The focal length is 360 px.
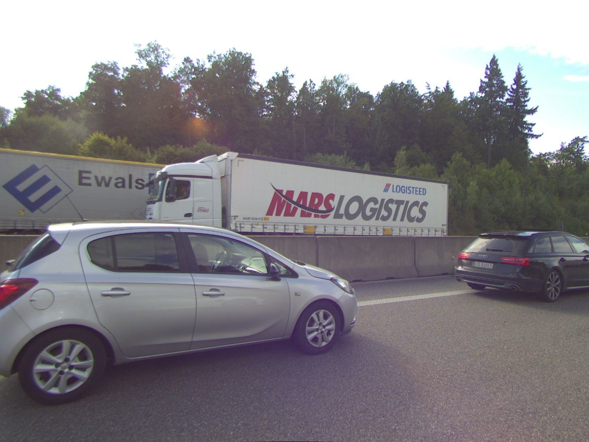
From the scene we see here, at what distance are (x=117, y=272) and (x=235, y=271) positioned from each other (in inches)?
42.9

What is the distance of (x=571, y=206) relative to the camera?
65.7m

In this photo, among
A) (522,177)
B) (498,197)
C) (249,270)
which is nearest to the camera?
(249,270)

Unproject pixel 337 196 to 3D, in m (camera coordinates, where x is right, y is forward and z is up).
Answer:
(2.10, 17.56, 1.12)

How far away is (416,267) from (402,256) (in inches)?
22.7

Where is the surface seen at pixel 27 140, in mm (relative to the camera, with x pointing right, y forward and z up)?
(-34735, 47452, 10030)

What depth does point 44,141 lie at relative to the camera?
46.4 meters

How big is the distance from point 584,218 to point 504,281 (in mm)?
77217

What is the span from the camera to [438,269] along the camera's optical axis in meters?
11.3

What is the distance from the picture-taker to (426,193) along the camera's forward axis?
2076 cm

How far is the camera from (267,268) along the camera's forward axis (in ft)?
12.8

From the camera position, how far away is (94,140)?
3660 centimetres

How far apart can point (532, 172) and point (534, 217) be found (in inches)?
631

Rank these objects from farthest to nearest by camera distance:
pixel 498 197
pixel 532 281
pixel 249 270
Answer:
pixel 498 197
pixel 532 281
pixel 249 270

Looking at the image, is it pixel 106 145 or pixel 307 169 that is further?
pixel 106 145

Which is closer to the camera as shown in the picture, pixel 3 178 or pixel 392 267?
pixel 392 267

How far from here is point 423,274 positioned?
10.8m

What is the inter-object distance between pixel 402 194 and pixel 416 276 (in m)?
10.1

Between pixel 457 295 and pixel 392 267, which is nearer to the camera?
pixel 457 295

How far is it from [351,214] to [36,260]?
51.8 feet

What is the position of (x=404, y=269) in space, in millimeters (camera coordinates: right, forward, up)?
(3224, 10615, -1361)

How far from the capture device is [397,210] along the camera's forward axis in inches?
772

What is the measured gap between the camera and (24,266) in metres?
2.98
